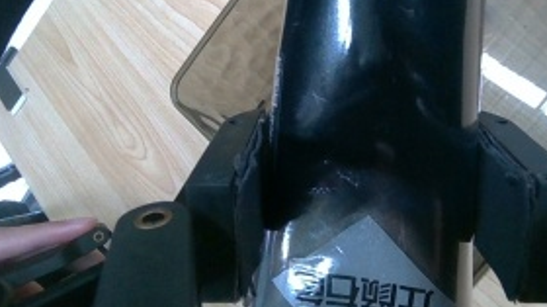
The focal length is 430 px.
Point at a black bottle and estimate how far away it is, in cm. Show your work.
Location: (366, 204)
Edges: (274, 107), (474, 128)
Size in the image = √((474 − 274)² + (128 − 107)²) = 201 px
True size ≈ 4.0 cm
Depth = focal length × true size ÷ size in the image = 430 × 4.0 ÷ 201 = 8.6 cm
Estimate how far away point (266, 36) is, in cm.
23.6
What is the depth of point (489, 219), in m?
0.082
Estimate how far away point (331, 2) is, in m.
0.083
